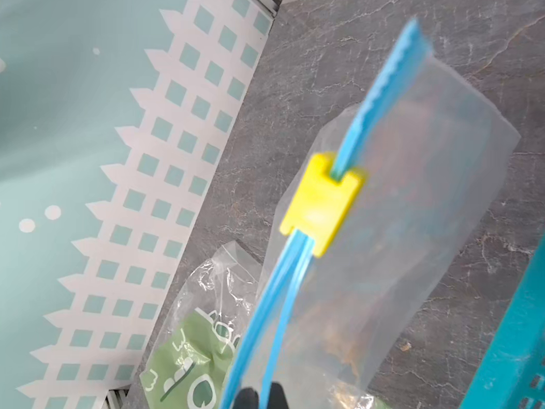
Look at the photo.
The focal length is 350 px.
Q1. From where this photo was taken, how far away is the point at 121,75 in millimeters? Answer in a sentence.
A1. The point at 121,75 sits about 526mm away.

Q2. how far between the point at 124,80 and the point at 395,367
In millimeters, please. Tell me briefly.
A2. Close to 508mm.

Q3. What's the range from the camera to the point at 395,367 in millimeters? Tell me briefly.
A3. About 285mm from the camera.

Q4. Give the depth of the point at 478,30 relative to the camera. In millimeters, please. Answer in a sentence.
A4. The point at 478,30 sits about 322mm away.

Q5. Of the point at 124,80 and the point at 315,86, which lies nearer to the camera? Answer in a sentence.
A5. That's the point at 315,86.

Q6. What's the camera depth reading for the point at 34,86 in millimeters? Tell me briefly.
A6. Approximately 464mm.

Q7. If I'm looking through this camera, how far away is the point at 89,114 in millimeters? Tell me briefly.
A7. Somewhere near 511mm.

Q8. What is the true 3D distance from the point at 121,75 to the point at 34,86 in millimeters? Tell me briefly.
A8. Roughly 117mm in a straight line.

